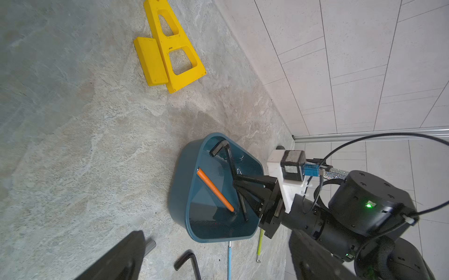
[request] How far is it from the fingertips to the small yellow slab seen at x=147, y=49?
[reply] roughly 24.5 cm
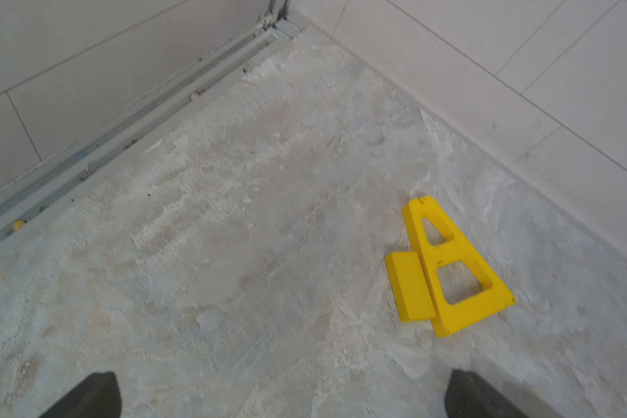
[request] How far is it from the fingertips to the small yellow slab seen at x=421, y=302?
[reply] roughly 25.9 cm
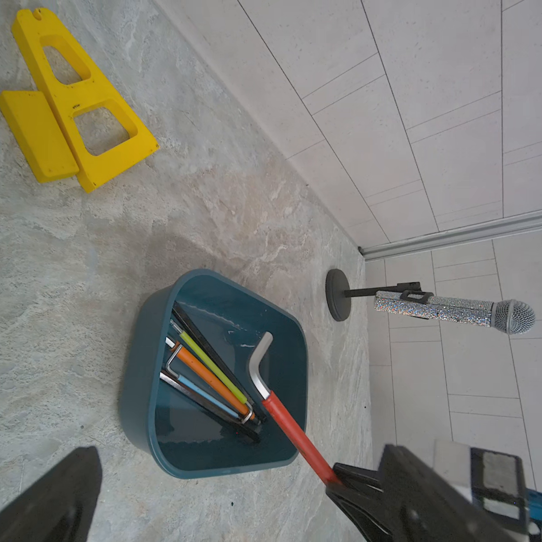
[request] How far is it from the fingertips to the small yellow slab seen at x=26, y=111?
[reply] roughly 26.8 cm
